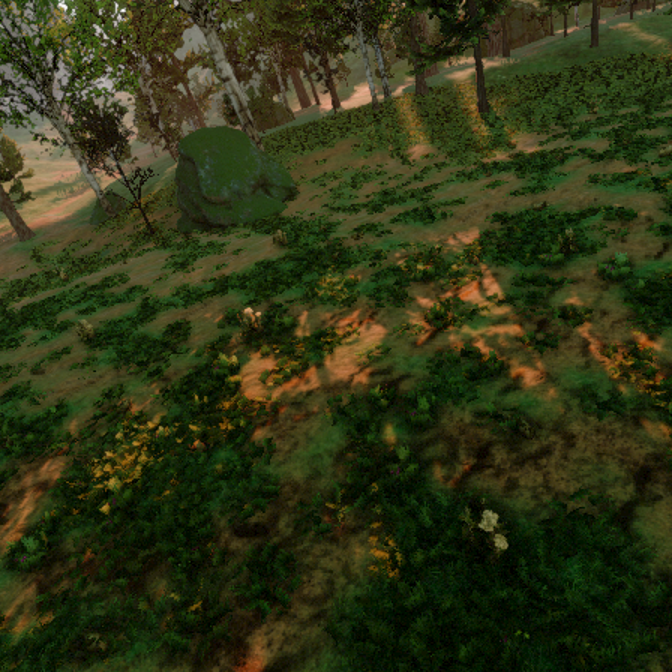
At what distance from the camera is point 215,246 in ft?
74.1

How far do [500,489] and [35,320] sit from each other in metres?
19.3

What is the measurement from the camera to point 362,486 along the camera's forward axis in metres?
7.48

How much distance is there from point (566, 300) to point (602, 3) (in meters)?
50.8

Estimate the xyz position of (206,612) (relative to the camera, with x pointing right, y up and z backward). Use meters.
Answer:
(-1.71, -3.66, -6.31)

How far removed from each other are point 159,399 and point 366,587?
7.30m

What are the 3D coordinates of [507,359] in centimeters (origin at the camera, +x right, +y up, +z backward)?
(343, -47, -949)

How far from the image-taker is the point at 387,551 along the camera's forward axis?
6.41 meters

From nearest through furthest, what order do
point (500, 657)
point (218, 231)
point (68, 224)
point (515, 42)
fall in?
point (500, 657) < point (218, 231) < point (68, 224) < point (515, 42)

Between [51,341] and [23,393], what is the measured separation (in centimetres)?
366

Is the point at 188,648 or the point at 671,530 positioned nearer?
the point at 671,530

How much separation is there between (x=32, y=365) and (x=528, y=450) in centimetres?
1496

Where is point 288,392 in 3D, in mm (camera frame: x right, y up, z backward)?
(-1015, -1221, -10383)

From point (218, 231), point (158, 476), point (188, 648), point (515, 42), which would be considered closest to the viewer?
point (188, 648)

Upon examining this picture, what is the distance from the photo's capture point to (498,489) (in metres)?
6.77

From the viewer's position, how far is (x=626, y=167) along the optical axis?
17978 millimetres

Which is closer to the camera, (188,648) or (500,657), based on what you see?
(500,657)

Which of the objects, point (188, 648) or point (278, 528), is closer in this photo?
point (188, 648)

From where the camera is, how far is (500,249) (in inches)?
593

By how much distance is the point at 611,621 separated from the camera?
484cm

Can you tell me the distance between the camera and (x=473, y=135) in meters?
28.2

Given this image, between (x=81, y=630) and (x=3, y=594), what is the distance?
6.31 ft

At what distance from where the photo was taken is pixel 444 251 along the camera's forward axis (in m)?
16.1
